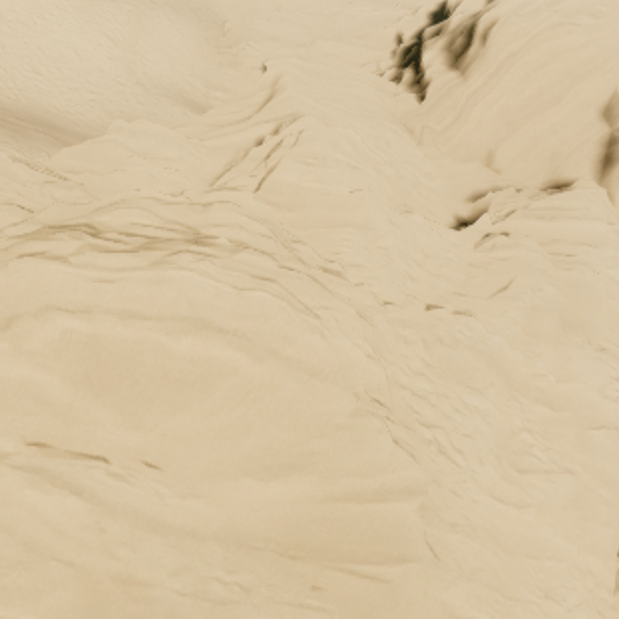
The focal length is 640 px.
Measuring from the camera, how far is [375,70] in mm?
37626

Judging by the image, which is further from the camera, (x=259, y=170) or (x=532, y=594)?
(x=259, y=170)

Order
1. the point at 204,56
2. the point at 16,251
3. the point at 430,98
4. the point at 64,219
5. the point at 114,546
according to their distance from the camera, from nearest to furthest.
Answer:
the point at 114,546 < the point at 16,251 < the point at 64,219 < the point at 430,98 < the point at 204,56

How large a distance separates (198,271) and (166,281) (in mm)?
646

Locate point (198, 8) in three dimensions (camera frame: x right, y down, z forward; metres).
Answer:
(-6.97, -17.47, 40.63)

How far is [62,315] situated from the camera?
447 inches

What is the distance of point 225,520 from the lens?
12.8m

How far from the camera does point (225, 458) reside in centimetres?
1284

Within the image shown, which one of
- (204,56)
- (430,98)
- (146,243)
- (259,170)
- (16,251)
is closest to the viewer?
(16,251)

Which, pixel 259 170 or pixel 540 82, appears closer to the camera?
pixel 259 170

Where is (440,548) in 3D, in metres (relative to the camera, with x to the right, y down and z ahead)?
(2.76, 5.15, 13.47)

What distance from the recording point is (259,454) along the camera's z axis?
506 inches

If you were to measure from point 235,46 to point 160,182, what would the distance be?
21.4m

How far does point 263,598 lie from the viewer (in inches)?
491

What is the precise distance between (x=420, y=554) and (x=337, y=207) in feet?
33.5

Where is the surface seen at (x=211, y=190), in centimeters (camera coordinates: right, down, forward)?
(-273, -310, 1766)

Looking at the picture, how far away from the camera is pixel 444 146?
28223mm

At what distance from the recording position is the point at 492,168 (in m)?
27.3

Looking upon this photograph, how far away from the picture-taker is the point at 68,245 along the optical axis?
41.5 feet

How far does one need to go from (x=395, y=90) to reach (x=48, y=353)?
79.4ft

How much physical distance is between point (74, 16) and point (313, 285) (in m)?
27.9

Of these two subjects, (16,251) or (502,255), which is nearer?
(16,251)

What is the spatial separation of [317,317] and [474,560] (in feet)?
21.7
